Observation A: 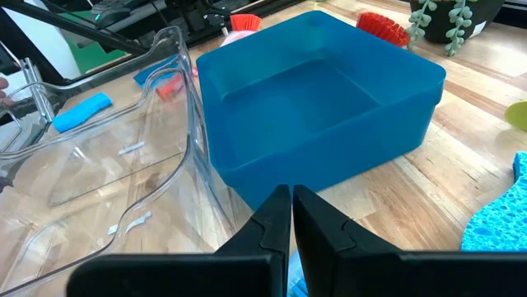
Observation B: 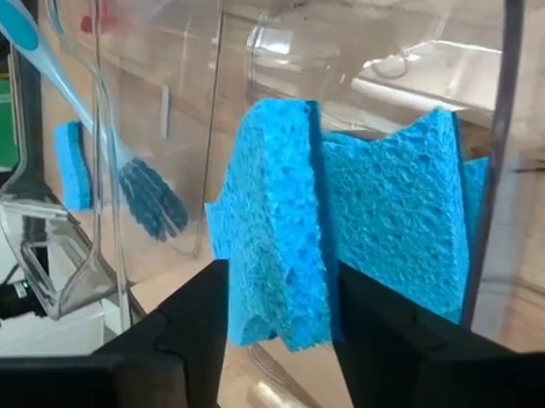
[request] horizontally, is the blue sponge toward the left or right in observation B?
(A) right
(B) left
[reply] (B) left
